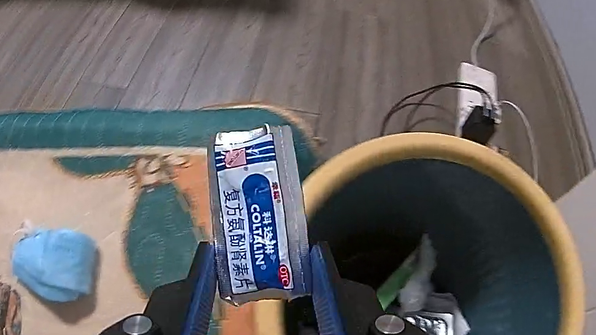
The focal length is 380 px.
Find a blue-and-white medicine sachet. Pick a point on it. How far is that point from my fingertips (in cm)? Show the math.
Where the fingertips would meet: pixel (266, 269), depth ~ 12.9 cm
Blue-and-white medicine sachet: pixel (256, 190), depth ~ 12.0 cm
Forward = object depth - fingertip depth = 12.0 - 12.9 = -0.9 cm
Right of the fingertips ~ -0.3 cm
Down from the fingertips ~ -2.8 cm
Distance = sqrt(forward**2 + right**2 + down**2) = sqrt((-0.9)**2 + (-0.3)**2 + (-2.8)**2) = 3.0 cm
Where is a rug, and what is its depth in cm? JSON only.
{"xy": [120, 176], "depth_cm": 29.5}
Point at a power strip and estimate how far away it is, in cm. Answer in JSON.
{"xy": [471, 74], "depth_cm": 63.1}
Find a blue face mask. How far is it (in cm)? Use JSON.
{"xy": [52, 262], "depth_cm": 23.8}
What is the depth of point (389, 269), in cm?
38.7
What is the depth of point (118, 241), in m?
0.273
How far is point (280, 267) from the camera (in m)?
0.114
